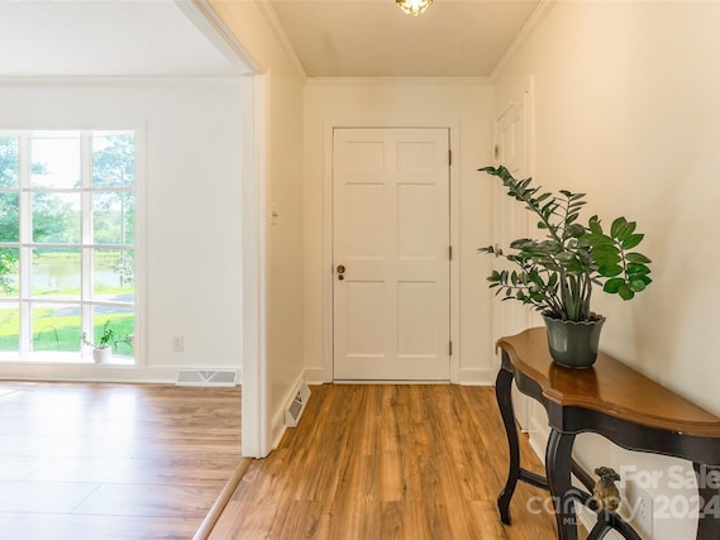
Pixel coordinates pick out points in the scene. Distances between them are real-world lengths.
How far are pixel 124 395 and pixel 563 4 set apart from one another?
146 inches

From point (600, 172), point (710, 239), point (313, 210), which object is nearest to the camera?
point (710, 239)

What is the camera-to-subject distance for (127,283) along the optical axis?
3.49m

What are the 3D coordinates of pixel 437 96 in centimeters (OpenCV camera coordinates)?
(60, -136, 333)

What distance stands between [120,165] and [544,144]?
3.21 meters

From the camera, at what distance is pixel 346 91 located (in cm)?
331

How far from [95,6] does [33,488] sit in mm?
2532

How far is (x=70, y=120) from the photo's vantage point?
11.0ft

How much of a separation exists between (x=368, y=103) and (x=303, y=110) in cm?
52

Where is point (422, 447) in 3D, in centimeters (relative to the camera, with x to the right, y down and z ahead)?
(34, 100, 238)

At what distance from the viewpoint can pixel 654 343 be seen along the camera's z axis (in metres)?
1.36

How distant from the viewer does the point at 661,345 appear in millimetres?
1324

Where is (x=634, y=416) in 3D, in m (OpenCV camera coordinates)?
(0.66, 0.35, 1.04)

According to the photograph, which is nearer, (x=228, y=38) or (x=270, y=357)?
(x=228, y=38)

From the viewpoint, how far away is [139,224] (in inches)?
133

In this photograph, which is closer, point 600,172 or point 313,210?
point 600,172

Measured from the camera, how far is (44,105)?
3.36m

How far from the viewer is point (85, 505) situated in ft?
6.00

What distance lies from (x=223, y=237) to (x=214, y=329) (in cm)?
77

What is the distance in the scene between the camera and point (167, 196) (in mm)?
3375

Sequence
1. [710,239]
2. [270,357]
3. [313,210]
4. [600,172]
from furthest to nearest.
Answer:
1. [313,210]
2. [270,357]
3. [600,172]
4. [710,239]

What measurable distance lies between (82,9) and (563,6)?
255cm

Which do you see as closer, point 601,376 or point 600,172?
point 601,376
